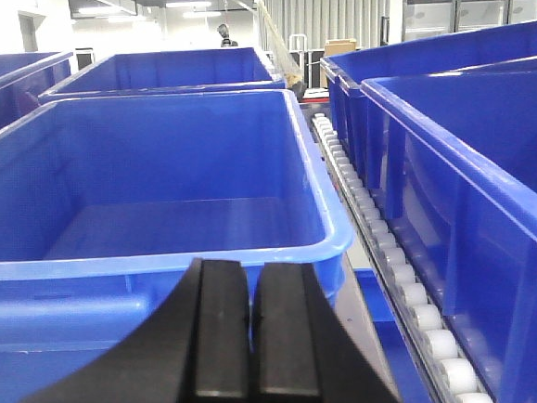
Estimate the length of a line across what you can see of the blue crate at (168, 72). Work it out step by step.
Real span ≈ 35.1 cm
Edge pixels: (66, 79), (273, 66)
Span in the image = sqrt((273 - 66)^2 + (79 - 66)^2) = 207 px
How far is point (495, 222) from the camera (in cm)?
31.8
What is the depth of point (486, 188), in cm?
30.7
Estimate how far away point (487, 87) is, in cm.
63.2
